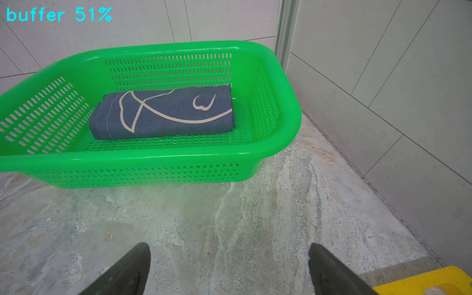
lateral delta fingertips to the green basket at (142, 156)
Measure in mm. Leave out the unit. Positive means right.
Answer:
-84
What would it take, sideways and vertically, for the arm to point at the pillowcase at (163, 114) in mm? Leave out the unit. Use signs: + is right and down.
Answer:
[-113, -18]
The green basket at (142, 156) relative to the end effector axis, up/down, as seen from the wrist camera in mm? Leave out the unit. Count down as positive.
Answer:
-15
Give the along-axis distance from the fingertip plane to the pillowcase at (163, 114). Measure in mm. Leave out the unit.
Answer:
210
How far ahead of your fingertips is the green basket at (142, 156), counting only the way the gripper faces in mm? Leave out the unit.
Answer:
77
